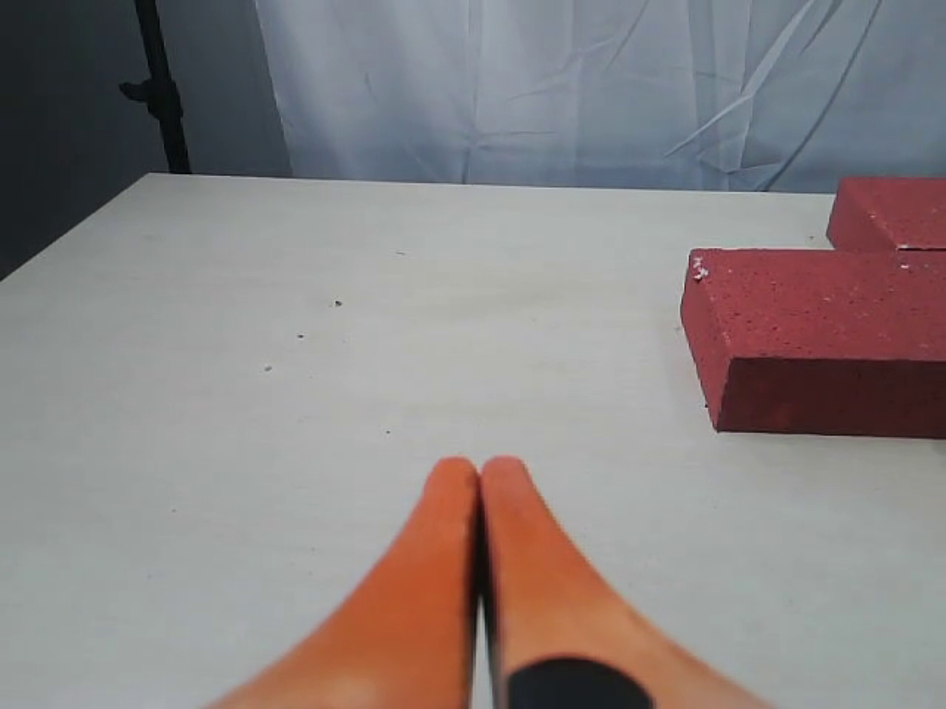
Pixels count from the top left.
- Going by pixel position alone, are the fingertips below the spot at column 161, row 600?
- No.
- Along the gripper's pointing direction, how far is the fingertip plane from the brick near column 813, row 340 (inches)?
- 9.6 in.
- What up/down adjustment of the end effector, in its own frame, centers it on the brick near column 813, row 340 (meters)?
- Down by 0.067 m.
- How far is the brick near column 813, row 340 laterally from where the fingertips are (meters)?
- Right by 0.172 m.
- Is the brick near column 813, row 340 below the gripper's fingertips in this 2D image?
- No.
